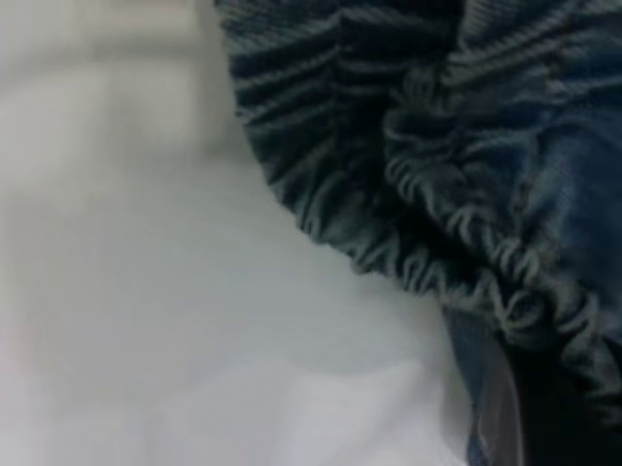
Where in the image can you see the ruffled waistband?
[436, 223]

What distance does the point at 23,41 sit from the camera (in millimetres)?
140

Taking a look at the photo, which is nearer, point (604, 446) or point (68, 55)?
point (604, 446)

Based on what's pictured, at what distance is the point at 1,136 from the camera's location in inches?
5.69

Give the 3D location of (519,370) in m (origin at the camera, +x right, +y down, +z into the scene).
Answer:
(0.036, 0.024, 0.108)

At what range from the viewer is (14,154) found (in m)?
0.15

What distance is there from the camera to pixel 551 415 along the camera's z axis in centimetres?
9.4

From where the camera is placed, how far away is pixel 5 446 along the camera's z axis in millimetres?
164

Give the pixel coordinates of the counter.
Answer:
[146,319]

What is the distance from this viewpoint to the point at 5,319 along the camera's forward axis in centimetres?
15.5

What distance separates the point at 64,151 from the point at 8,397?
6.9cm

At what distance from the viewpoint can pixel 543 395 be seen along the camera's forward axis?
0.326 feet

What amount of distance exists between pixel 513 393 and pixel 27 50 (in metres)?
0.13

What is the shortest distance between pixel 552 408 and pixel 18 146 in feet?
0.43

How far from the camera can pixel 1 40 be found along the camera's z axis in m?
0.14

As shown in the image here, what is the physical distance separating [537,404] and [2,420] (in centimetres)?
13.9

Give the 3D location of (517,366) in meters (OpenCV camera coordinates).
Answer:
(0.036, 0.023, 0.109)
